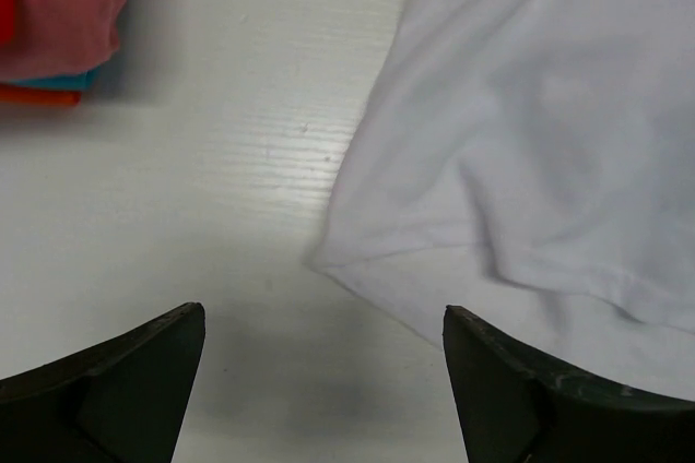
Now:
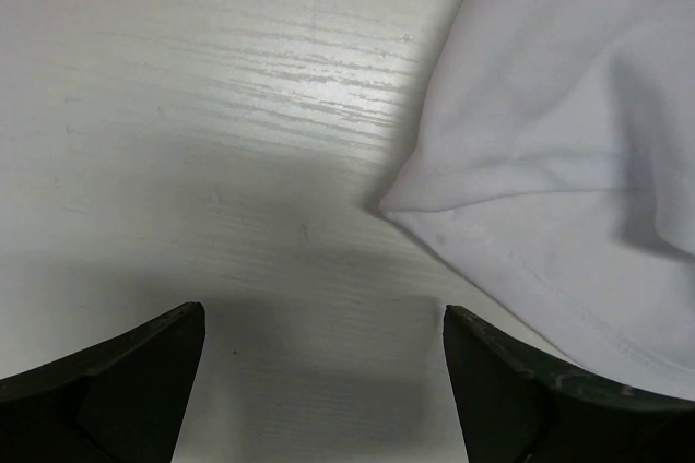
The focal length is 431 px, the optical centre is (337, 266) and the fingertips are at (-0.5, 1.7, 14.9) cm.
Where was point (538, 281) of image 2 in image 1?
[431, 308]
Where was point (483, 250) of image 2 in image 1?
[389, 289]
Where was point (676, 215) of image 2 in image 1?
[505, 259]
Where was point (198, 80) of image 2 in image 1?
[197, 192]
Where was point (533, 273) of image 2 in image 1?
[427, 303]
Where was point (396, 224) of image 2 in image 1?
[326, 275]
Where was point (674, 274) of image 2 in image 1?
[532, 299]
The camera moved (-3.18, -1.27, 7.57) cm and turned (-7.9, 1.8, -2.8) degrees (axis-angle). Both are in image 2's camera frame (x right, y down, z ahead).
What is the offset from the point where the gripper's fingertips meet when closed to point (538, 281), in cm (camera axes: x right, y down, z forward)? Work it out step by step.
Same point in image 1: (431, 308)
Lens distortion: small
Without the rotation = (431, 308) rotated by (7.9, -1.8, 2.8) degrees = (416, 253)
Disparity in x = 416 - 538 = -122 px
Pixels from centre = 416 - 337 = 79 px
Depth = (focal length · move right - pixels from centre · move ahead) / disparity = (431 · (-3.18) - 79 · 7.57) / (-122) = (-1370.58 - 598.03) / (-122) = -1968.61 / (-122) = 16.1 cm
Right of the camera = (x - centre x) · depth / focal length = (538 - 337) · 16.1 / 431 = 7.5 cm
Down from the camera = (y - centre y) · depth / focal length = (281 - 266) · 16.1 / 431 = 0.6 cm
From the fingertips = (right, down, depth) - fingertips = (7.5, 0.6, 16.1) - (-0.5, 1.7, 14.9) = (8.0, -1.1, 1.2) cm
Is that point where the fingertips would close? no
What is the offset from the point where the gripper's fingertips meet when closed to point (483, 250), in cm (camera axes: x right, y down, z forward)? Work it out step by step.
Same point in image 1: (389, 289)
Lens distortion: small
Without the rotation = (389, 289) rotated by (7.9, -1.8, 2.8) degrees = (376, 232)
Disparity in x = 376 - 483 = -107 px
Pixels from centre = 376 - 337 = 39 px
Depth = (focal length · move right - pixels from centre · move ahead) / disparity = (431 · (-3.18) - 39 · 7.57) / (-107) = (-1370.58 - 295.23) / (-107) = -1665.81 / (-107) = 15.6 cm
Right of the camera = (x - centre x) · depth / focal length = (483 - 337) · 15.6 / 431 = 5.3 cm
Down from the camera = (y - centre y) · depth / focal length = (250 - 266) · 15.6 / 431 = -0.6 cm
From the fingertips = (right, down, depth) - fingertips = (5.3, -0.6, 15.6) - (-0.5, 1.7, 14.9) = (5.8, -2.3, 0.7) cm
Is that point where the fingertips would close? no
